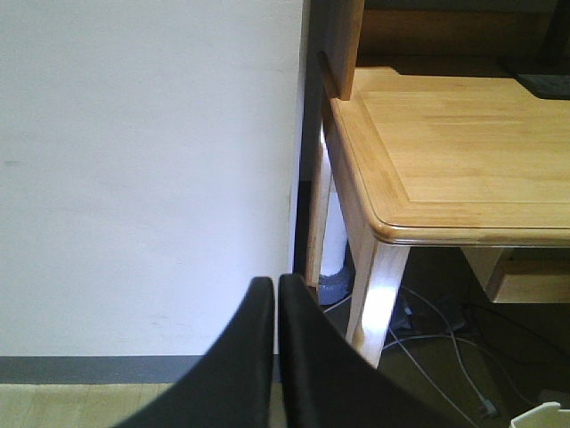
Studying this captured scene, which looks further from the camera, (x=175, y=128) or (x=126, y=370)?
(x=126, y=370)

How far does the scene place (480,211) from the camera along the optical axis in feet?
1.499

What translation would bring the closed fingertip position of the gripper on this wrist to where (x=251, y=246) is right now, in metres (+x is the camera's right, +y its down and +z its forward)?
(-0.046, 0.069, 0.727)

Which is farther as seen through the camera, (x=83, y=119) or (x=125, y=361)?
(x=125, y=361)

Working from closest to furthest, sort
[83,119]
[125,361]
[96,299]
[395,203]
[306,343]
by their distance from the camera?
[306,343] < [395,203] < [83,119] < [96,299] < [125,361]

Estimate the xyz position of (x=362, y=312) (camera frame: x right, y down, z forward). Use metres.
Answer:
(0.106, 0.143, 0.539)

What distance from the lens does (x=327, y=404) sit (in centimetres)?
6.3

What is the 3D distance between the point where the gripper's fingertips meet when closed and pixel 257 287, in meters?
0.015

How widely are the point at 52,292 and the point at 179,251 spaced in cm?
29.3

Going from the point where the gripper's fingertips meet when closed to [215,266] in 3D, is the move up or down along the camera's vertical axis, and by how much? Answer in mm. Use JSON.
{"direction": "down", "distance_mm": 111}

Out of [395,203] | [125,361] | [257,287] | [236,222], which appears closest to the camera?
[257,287]

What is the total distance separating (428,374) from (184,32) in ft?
3.360

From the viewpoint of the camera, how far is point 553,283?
19.40 inches

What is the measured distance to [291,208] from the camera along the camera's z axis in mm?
795

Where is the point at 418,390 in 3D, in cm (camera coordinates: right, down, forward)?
(35.9, 49.2, 112.3)

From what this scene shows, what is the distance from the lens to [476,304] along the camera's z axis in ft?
4.442

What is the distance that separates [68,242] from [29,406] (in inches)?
19.94

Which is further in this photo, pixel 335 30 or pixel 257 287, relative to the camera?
pixel 335 30

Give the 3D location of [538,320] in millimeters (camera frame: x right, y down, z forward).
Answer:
(776, 371, 1315)

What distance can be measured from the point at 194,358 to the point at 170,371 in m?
0.077

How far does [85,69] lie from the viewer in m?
0.639

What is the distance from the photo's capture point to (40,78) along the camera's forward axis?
2.117 ft

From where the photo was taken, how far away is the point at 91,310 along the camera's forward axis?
940 mm

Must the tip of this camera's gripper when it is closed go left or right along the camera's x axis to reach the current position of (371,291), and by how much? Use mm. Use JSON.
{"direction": "right", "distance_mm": 111}

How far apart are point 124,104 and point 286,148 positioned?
260 mm

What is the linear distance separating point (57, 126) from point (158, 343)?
0.556m

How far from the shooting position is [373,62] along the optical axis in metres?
0.823
